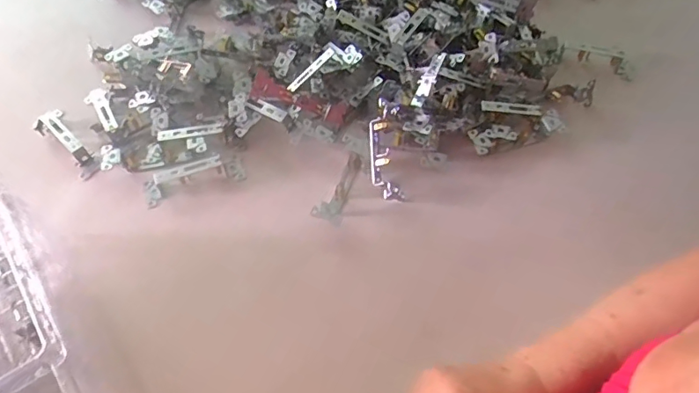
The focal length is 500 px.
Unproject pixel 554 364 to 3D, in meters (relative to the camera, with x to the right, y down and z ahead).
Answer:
(0.160, 0.131, 0.390)

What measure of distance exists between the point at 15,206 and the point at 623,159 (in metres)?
0.615

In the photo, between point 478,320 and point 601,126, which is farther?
point 601,126

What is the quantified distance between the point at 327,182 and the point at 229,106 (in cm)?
13.8

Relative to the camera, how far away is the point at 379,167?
1.761 ft

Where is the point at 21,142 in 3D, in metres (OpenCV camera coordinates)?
(-0.369, -0.060, 0.564)

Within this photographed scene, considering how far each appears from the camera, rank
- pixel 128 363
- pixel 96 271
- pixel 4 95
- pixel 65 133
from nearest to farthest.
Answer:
pixel 128 363, pixel 96 271, pixel 65 133, pixel 4 95

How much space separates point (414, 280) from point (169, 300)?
23.5 cm

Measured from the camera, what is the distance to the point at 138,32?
62.0 cm

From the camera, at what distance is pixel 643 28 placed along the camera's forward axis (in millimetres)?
696

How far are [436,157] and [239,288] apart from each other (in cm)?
24.6

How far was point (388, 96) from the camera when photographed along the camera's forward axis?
1.825ft

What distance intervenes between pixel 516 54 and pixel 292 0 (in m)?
0.295

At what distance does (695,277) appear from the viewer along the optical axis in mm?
397

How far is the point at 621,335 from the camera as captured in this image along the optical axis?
0.395 m

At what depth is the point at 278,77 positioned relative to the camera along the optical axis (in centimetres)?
59.6

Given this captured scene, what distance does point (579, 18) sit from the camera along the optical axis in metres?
0.683

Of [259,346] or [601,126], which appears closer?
[259,346]

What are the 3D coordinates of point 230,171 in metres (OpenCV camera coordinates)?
(-0.129, -0.028, 0.543)

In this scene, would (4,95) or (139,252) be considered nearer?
(139,252)

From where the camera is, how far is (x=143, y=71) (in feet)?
1.810

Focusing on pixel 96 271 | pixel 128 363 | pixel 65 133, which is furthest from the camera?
pixel 65 133

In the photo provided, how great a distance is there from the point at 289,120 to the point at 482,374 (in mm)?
320
